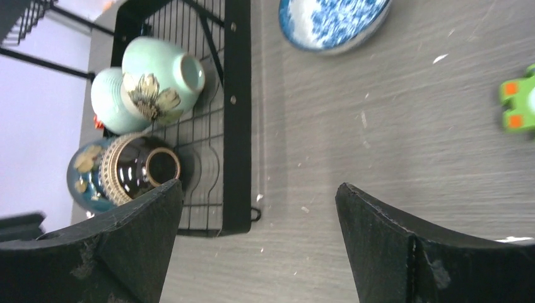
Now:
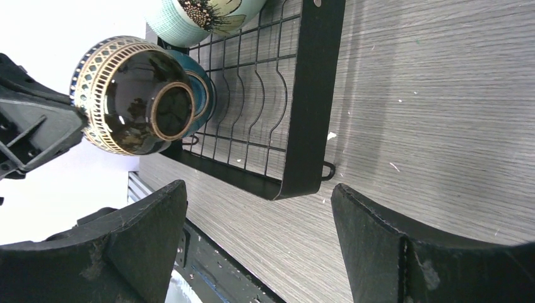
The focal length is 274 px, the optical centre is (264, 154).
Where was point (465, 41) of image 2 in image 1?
[325, 126]
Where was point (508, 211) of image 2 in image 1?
hidden
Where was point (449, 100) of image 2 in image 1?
[325, 160]
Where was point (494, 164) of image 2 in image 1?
hidden
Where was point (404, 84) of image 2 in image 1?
[299, 154]
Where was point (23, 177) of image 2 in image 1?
out of view
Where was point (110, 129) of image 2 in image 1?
moved
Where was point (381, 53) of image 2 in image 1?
[282, 136]
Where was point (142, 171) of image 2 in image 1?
hidden
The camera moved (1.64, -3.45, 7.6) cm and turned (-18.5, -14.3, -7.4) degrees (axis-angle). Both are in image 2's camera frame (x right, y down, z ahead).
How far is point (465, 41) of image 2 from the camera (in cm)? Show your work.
In image 1: (325, 126)
Lens distortion: small
Corrected for the turn = (325, 126) rotated by (18.5, 14.3, 7.4) degrees = (423, 37)
Shift in x = 423 - 465 = -42 px
Pixels from centre = 423 - 264 = 159 px
Depth = (focal length × move right - pixels from centre × move ahead) / shift = (274 × 1.64 - 159 × 7.6) / (-42) = (449.36 - 1208.4) / (-42) = -759.04 / (-42) = 18.1 cm
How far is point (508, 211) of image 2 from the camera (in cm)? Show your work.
In image 1: hidden, so can't triangulate
Depth by eye ≈ 15.9 cm
